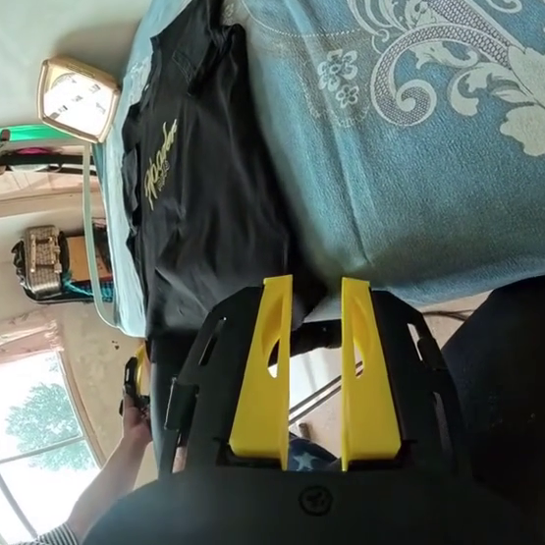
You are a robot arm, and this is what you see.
the camera and the spot at pixel (158, 172) less than 53 inches apart? Reply YES or NO.
YES.

the camera and the spot at pixel (430, 251) less than 4.7 inches apart? Reply YES or NO.
NO.

the camera and the spot at pixel (121, 223) less than 18 inches apart? Reply YES or NO.
NO.

the camera and the spot at pixel (240, 81) less than 8 inches apart? Reply YES or NO.
NO.

